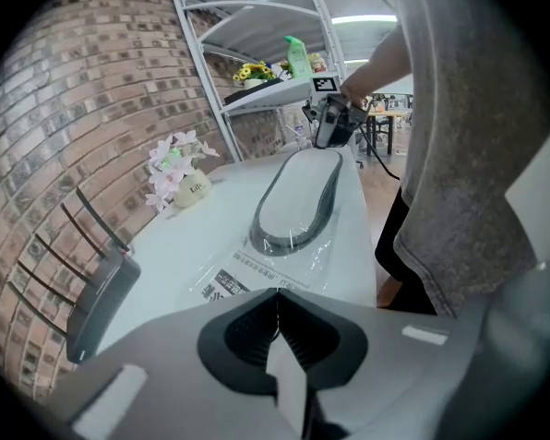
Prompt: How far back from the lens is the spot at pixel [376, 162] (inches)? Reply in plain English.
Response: Seen from the camera, the spot at pixel [376, 162] lies at a depth of 70 inches.

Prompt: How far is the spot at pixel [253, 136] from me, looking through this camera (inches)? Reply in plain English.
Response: The distance between the lens and the spot at pixel [253, 136] is 36 inches.

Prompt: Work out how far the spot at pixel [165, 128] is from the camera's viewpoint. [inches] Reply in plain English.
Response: From the lens, the spot at pixel [165, 128] is about 16 inches away.

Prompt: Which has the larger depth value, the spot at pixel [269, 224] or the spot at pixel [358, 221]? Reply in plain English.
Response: Comparing the spot at pixel [269, 224] with the spot at pixel [358, 221], the object at greater depth is the spot at pixel [269, 224].

